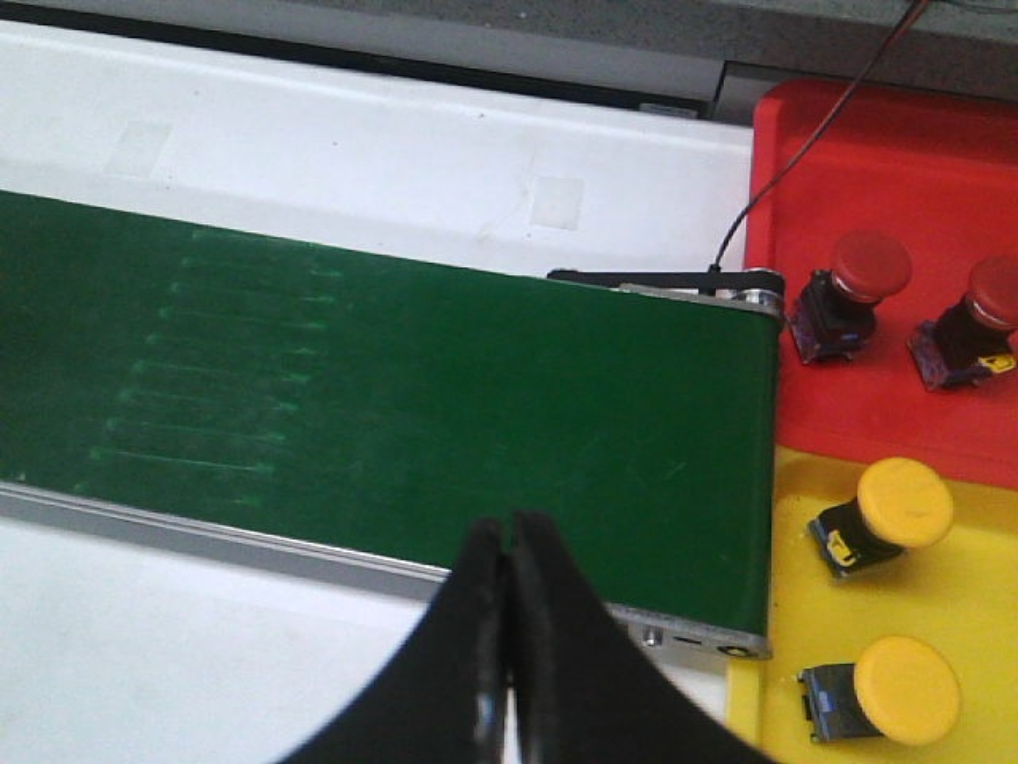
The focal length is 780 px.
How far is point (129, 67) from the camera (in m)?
0.559
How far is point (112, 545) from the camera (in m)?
0.391
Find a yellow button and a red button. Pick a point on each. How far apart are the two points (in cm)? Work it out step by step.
Yellow button: at (907, 685), depth: about 28.5 cm
Red button: at (870, 266), depth: about 37.2 cm
Offset in the image plane: about 16.4 cm
Depth offset = 37.2 - 28.5 = 8.7 cm
Straight-line distance = sqrt(offset in the image plane^2 + depth offset^2) = sqrt(16.4^2 + 8.7^2) = 18.6 cm
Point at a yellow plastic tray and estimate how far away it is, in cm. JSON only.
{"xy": [948, 596], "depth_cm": 37.4}
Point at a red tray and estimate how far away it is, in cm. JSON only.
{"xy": [916, 167], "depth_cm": 49.8}
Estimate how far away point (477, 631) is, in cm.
8.1
